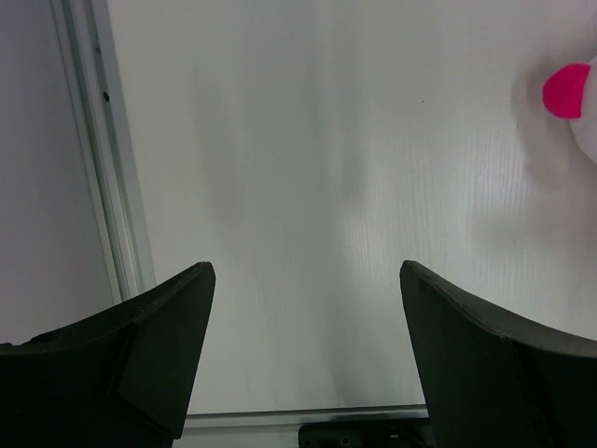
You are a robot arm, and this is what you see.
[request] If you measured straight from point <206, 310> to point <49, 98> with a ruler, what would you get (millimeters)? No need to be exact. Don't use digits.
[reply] Three hundred twenty-seven millimetres
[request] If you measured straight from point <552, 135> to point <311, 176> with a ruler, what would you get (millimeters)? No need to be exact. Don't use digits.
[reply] Two hundred fourteen millimetres
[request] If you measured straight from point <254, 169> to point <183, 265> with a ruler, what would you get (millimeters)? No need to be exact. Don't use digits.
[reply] One hundred nineteen millimetres
